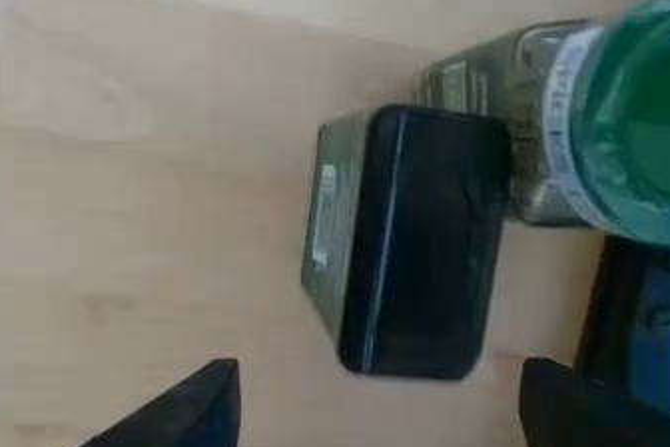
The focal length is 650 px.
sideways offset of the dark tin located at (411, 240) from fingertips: right: 0.6 cm
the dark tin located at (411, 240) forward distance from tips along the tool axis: 3.6 cm
